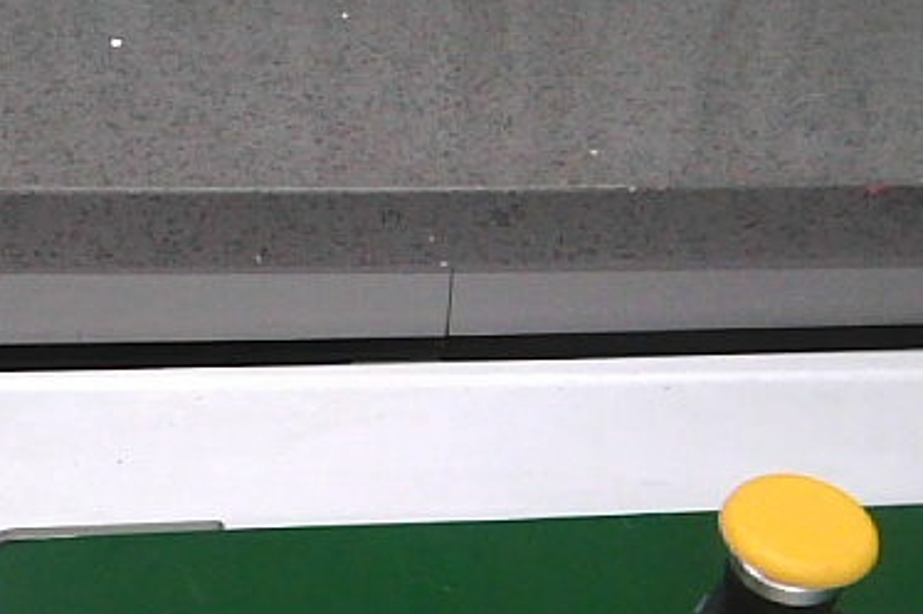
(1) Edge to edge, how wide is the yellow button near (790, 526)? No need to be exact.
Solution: I'd put it at 0.04m.
